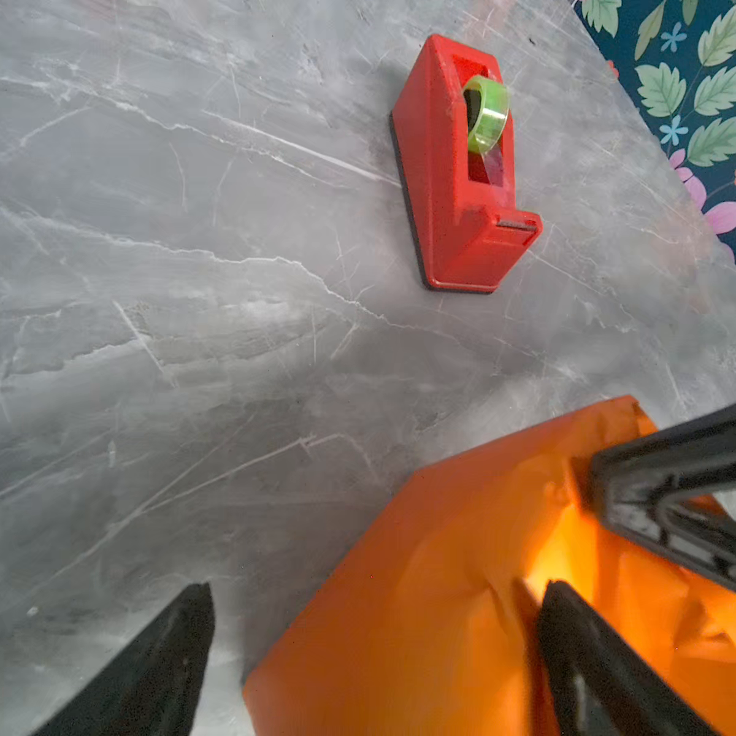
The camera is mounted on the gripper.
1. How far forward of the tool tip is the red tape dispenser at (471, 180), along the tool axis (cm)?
23.0
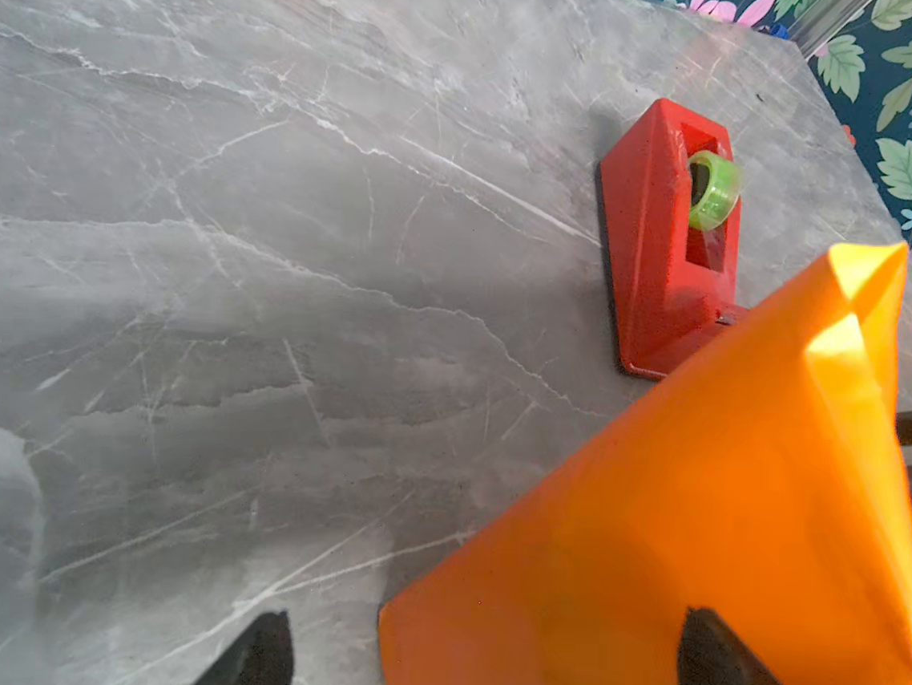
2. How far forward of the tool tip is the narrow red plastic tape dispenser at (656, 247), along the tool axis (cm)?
23.7
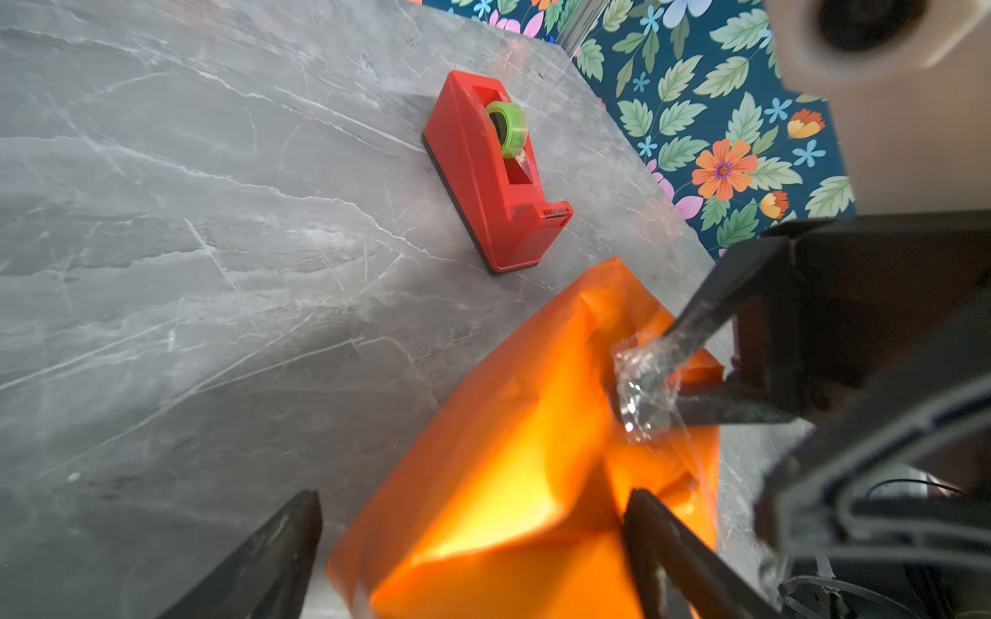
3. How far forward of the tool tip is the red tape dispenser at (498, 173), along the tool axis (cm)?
22.8
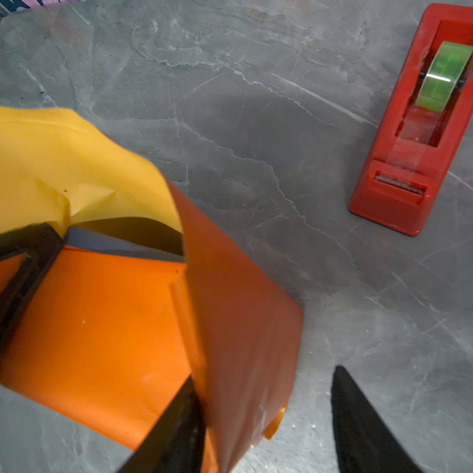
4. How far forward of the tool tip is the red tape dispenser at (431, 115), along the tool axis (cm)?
14.6
